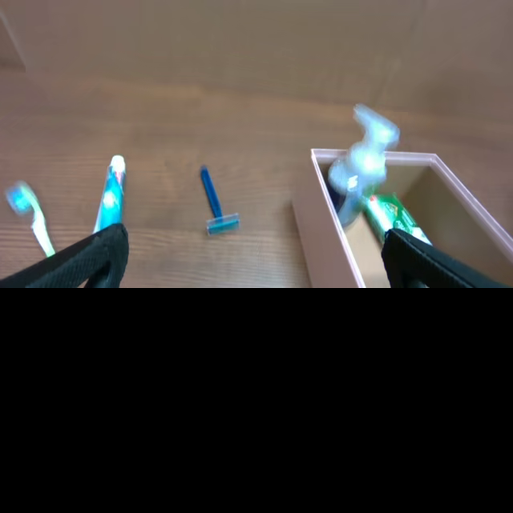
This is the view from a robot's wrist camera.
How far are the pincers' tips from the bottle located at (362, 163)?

~23.0 cm.

